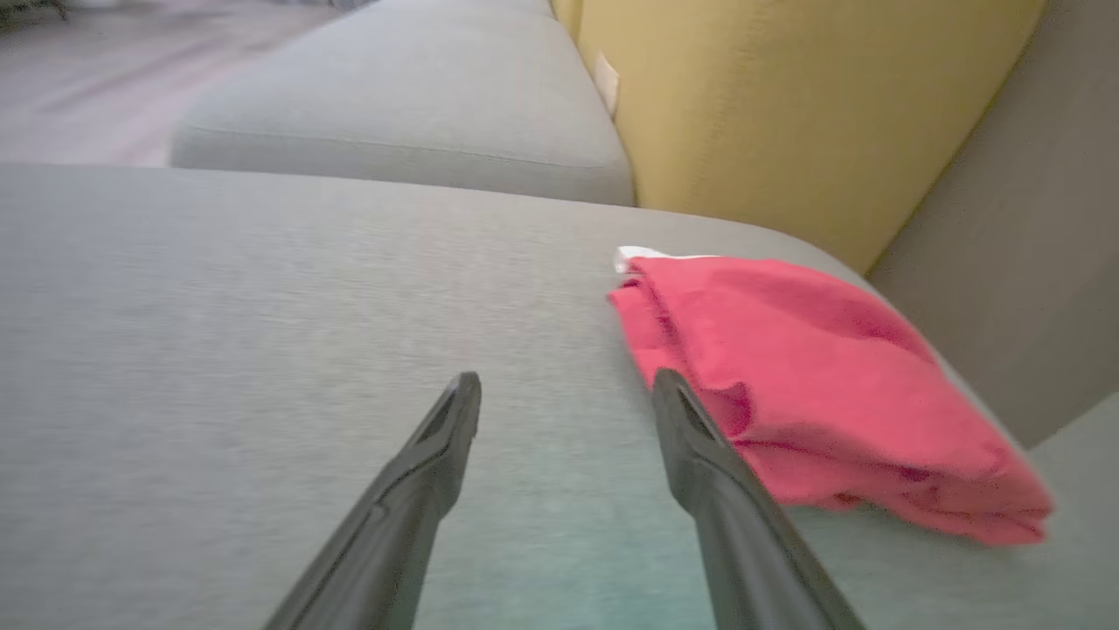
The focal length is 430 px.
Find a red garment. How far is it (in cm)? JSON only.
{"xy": [806, 364], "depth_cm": 15.8}
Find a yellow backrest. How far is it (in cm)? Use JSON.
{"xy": [802, 103], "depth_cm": 40.4}
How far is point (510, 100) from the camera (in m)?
0.570
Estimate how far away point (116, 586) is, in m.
0.115
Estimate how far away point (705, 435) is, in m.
0.088
